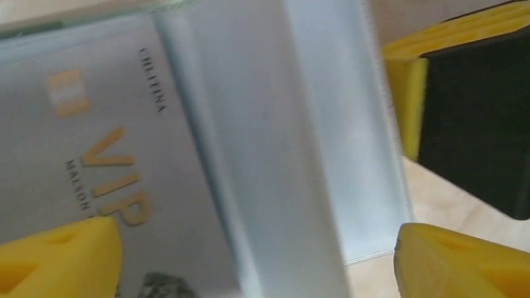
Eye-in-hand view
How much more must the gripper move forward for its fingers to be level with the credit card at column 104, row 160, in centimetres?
About 2.3cm, forward only.

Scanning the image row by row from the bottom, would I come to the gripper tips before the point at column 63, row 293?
No.

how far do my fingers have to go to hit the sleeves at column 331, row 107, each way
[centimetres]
I'd say 2.3cm right, 1.0cm up and 4.6cm forward.

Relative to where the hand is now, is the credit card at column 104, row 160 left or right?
From what I can see, left.

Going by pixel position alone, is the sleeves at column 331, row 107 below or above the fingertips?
The sleeves at column 331, row 107 appears above the fingertips in the photo.

